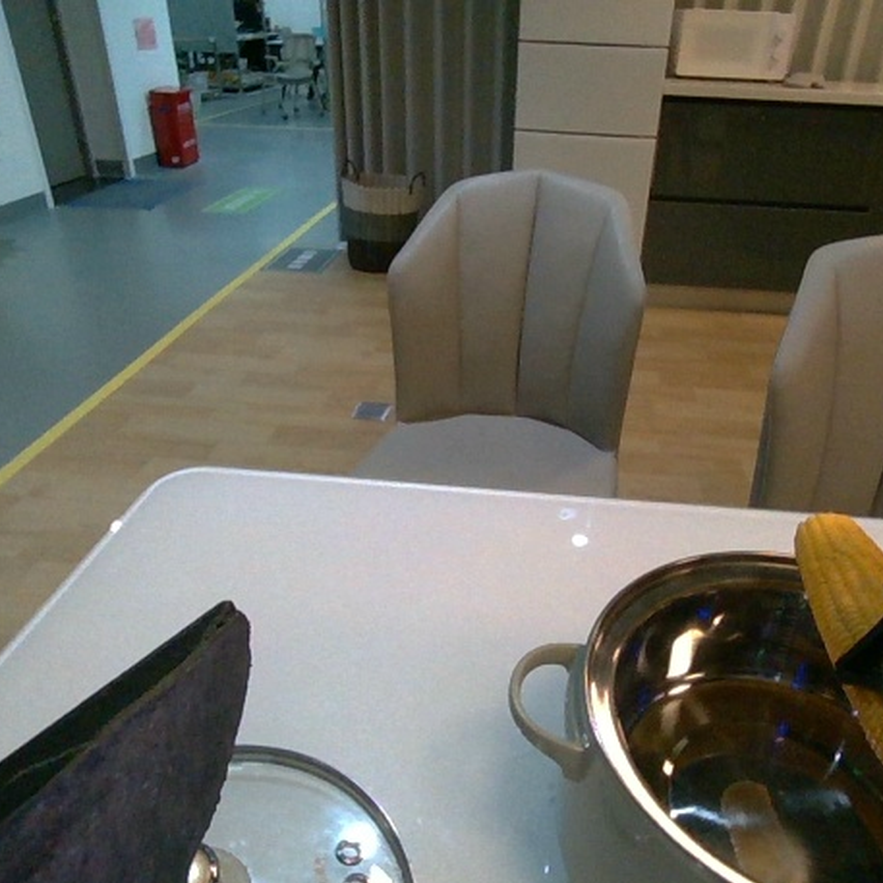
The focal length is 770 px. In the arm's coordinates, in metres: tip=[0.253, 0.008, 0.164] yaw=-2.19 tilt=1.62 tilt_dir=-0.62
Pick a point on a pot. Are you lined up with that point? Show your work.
Pot: at (603, 851)
Going straight down, the gripper lands: below the picture
Offset right in the picture ~ 0.054 m
Offset up in the picture ~ 0.166 m
Picture right, in the arm's axes = (cos(yaw), sin(yaw)) = (cos(-2.19), sin(-2.19)) = (-0.580, -0.814)
Picture up, in the arm's axes = (-sin(yaw), cos(yaw)) = (0.814, -0.580)
Move = offset right * picture right + offset up * picture up = 0.054 * (-0.580, -0.814) + 0.166 * (0.814, -0.580) = (0.104, -0.140) m
New position = tip + move = (0.253, 0.008) + (0.104, -0.140) = (0.357, -0.132) m
Length of the move = sqrt(0.104**2 + (-0.140)**2) = 0.174 m
Lined up (within 0.02 m)? 0.174 >= 0.02, so no
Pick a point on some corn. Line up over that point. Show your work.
Corn: at (843, 580)
Going straight down, the gripper lands: below the picture
Offset right in the picture ~ 0.158 m
Offset up in the picture ~ 0.212 m
Picture right, in the arm's axes = (cos(yaw), sin(yaw)) = (cos(-2.19), sin(-2.19)) = (-0.580, -0.814)
Picture up, in the arm's axes = (-sin(yaw), cos(yaw)) = (0.814, -0.580)
Move = offset right * picture right + offset up * picture up = 0.158 * (-0.580, -0.814) + 0.212 * (0.814, -0.580) = (0.081, -0.252) m
New position = tip + move = (0.253, 0.008) + (0.081, -0.252) = (0.334, -0.244) m
Length of the move = sqrt(0.081**2 + (-0.252)**2) = 0.265 m
Lined up already (within 0.02 m)? 0.265 >= 0.02, so no
